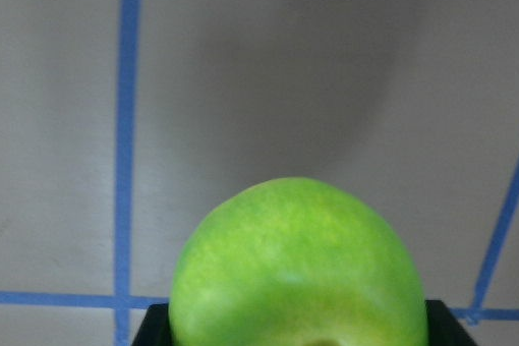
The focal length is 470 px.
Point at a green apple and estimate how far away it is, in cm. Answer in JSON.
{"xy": [298, 294], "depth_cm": 12.3}
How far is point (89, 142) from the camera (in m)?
0.263
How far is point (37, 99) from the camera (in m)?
0.251
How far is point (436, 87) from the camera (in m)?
0.269
